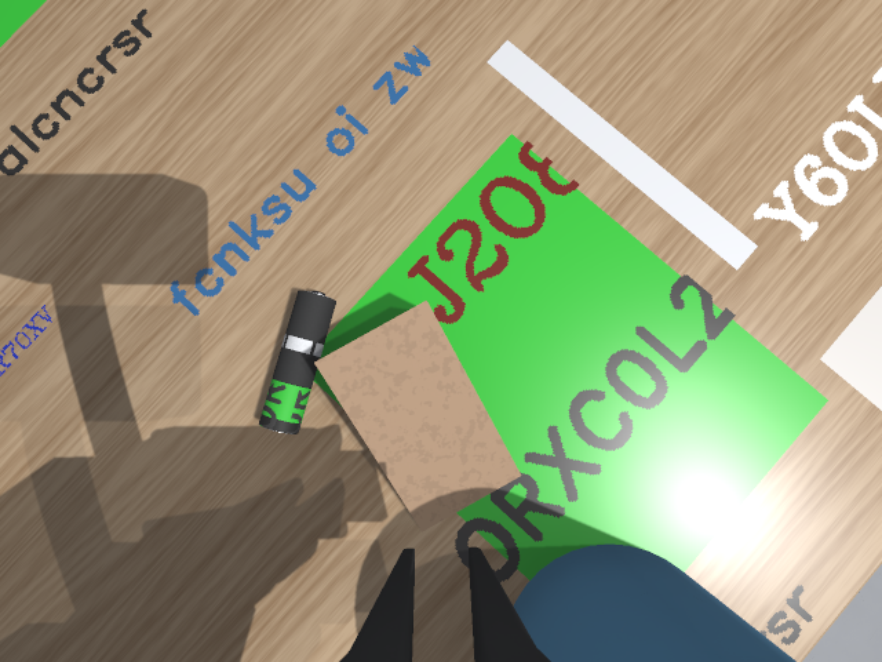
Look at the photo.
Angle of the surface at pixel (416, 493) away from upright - 65°
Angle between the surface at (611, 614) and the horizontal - 90°
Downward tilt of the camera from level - 84°
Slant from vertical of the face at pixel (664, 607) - 0°
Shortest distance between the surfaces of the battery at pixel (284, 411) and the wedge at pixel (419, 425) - 0.4 centimeters
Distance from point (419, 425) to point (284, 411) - 4.7 centimeters
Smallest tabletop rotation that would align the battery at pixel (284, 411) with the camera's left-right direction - 75°
